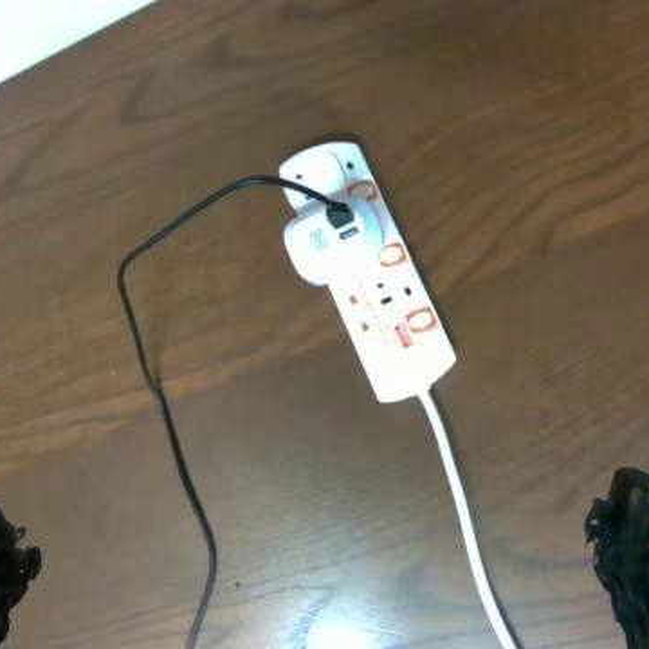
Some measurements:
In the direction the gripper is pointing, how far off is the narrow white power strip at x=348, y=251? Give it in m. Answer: Approx. 0.329 m.
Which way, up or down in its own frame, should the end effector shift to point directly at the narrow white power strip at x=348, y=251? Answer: Down.
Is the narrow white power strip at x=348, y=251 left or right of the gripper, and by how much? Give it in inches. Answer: Right by 1.6 in.
